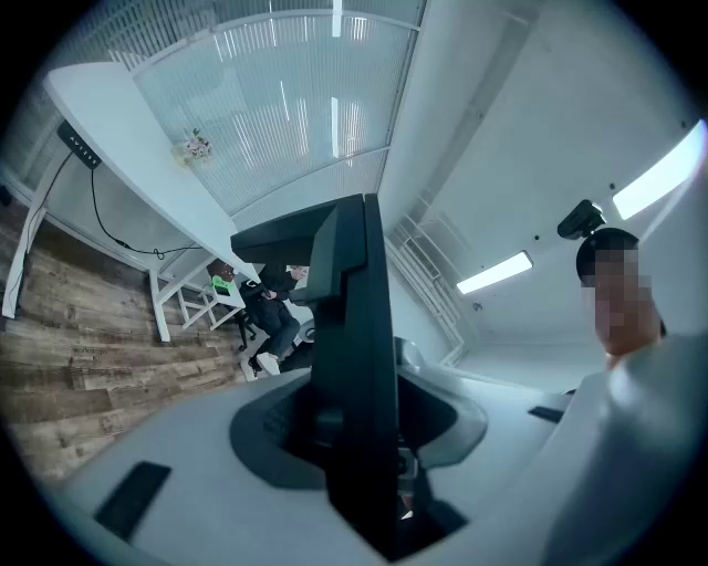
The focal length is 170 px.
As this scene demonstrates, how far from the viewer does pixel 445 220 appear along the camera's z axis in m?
2.42

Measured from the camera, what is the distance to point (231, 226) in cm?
95.9

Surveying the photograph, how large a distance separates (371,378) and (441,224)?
3.03 metres

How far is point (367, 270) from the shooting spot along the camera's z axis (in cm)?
9.2

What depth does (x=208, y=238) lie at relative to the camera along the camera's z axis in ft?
1.69

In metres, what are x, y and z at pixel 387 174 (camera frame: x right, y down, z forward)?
(0.377, -1.253, 1.673)

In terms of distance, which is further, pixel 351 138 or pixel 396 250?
pixel 396 250

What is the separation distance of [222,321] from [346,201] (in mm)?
1668

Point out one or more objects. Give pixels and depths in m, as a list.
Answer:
- telephone [354,354]: 0.078 m

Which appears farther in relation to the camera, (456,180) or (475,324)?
(475,324)

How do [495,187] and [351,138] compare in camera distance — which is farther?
[495,187]

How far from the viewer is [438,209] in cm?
239.6

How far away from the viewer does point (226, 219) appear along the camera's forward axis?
89.9cm

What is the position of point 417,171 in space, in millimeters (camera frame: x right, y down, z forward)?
(868, -1549, 1958)

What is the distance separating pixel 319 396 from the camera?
77 millimetres

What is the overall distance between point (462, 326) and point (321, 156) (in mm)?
3477

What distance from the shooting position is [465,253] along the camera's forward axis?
7.969ft

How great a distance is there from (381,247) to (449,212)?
9.240ft
